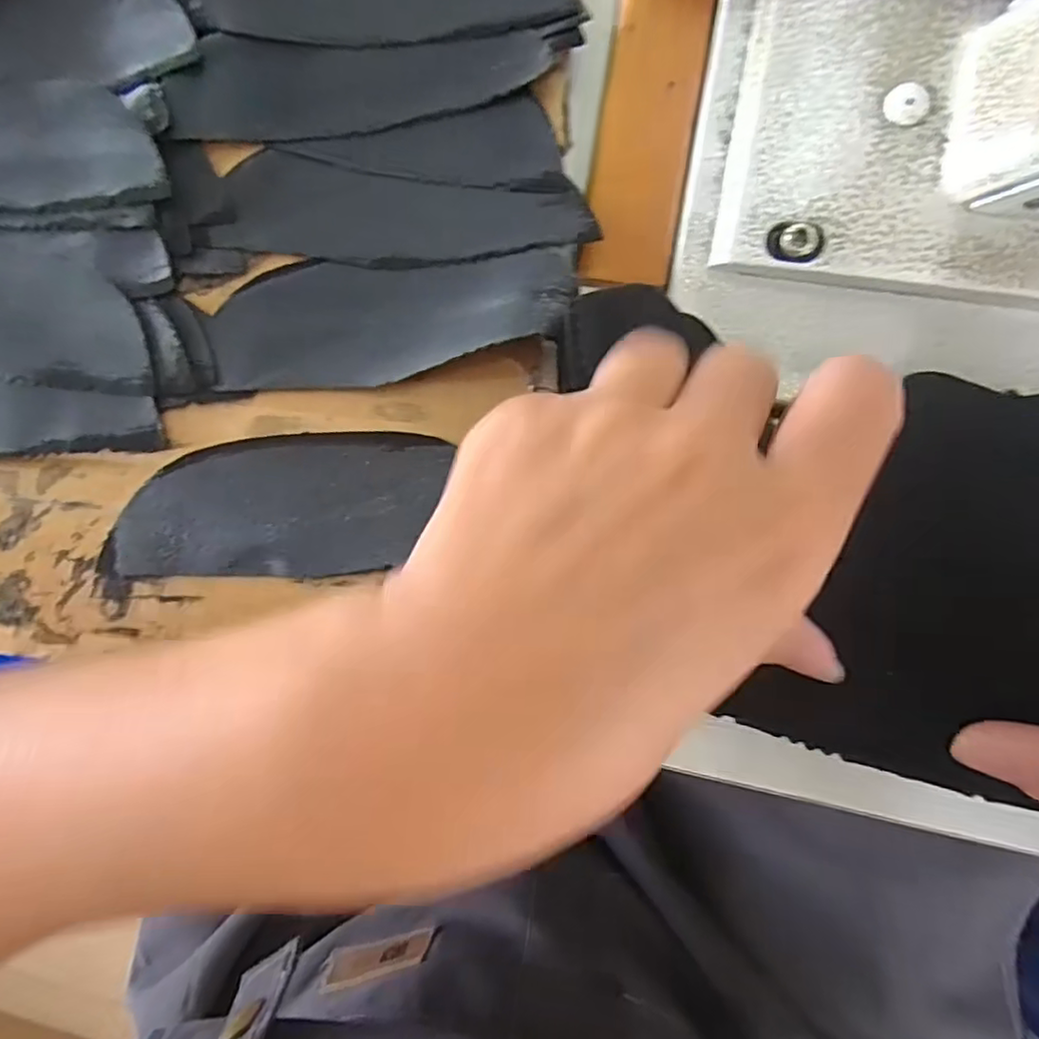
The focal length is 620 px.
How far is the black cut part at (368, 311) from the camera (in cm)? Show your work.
Opposite edges: (204, 321), (574, 293)
Physical size ≈ 12.2 cm
Apparent size = √((574 - 204)² + (321 - 293)²) = 371 px
Depth = focal length × physical size / apparent size = 620 × 12.2 / 371 = 20.4 cm
